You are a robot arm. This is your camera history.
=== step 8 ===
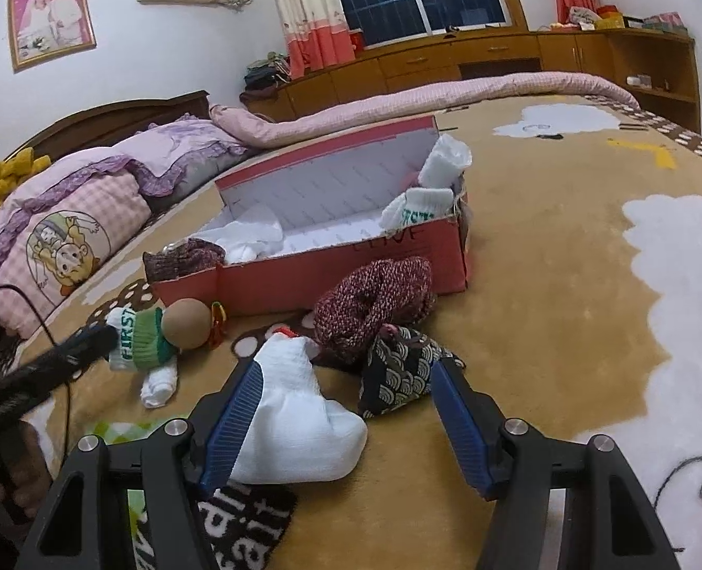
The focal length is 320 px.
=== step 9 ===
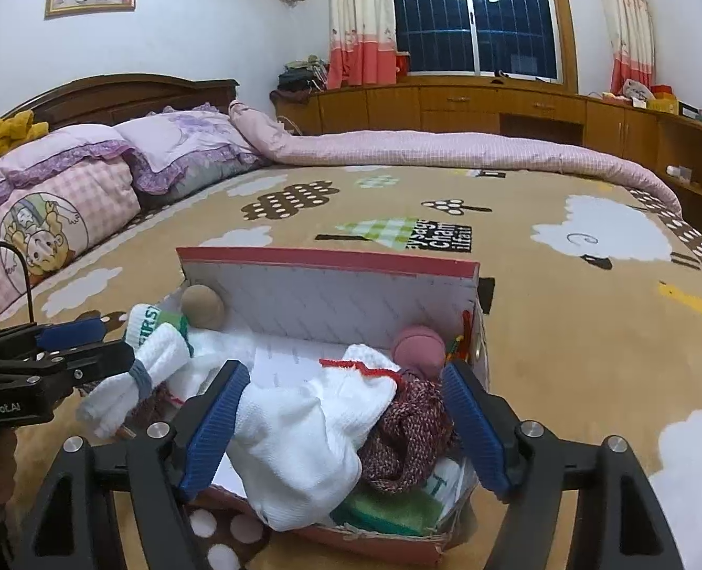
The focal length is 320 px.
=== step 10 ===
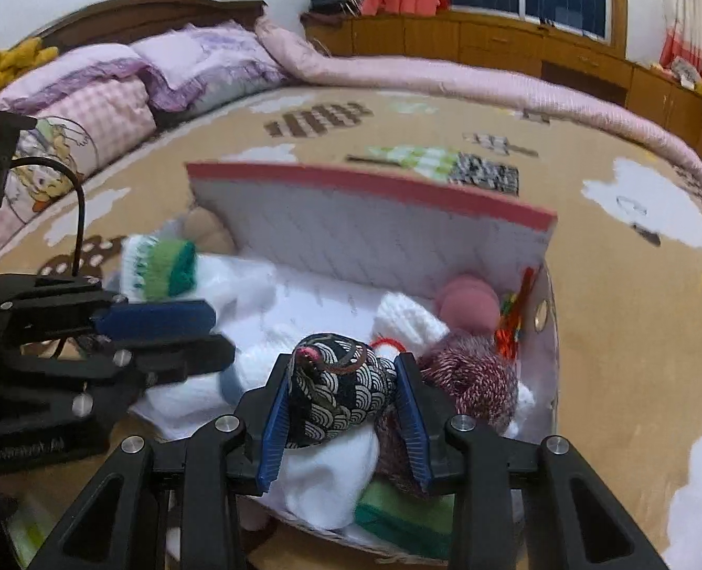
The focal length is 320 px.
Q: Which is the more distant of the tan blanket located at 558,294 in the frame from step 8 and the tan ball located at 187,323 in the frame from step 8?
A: tan ball
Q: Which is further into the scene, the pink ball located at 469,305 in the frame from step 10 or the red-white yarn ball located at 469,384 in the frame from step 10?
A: pink ball
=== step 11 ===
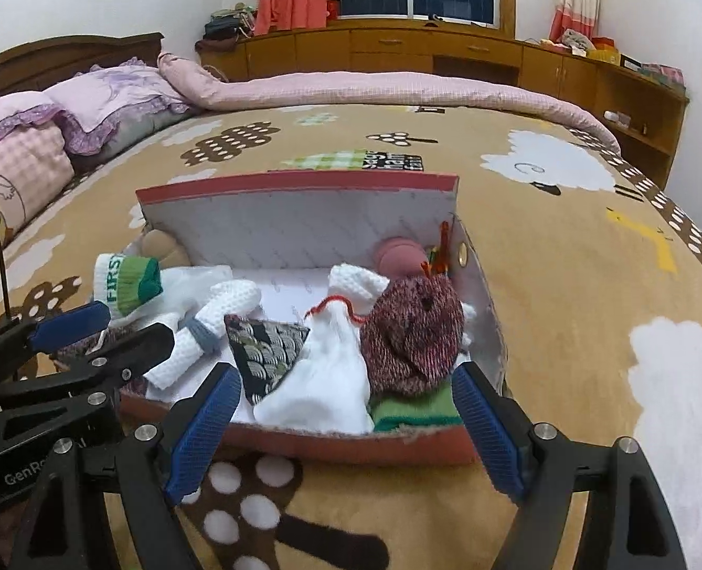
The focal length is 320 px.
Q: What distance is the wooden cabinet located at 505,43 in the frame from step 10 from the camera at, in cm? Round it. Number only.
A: 137
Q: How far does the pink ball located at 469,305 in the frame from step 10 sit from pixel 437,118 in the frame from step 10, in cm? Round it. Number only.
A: 53
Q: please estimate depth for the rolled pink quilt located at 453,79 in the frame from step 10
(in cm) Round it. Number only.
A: 74
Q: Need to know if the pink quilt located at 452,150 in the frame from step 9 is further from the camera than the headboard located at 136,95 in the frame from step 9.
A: No.
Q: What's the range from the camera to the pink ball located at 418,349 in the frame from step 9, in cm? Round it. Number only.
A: 21
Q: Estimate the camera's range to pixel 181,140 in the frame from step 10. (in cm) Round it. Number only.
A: 64
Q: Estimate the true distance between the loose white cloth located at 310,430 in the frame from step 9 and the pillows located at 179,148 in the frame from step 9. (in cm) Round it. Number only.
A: 104
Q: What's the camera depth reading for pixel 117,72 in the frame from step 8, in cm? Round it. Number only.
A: 119
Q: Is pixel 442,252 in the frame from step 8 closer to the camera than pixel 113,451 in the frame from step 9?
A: No.
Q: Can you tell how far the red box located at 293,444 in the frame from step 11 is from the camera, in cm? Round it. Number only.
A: 13
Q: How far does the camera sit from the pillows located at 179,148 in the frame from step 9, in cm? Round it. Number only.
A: 86
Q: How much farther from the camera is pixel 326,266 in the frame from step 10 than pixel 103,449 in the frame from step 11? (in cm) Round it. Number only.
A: 18
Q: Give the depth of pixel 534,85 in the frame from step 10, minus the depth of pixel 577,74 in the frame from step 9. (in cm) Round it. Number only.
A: -80
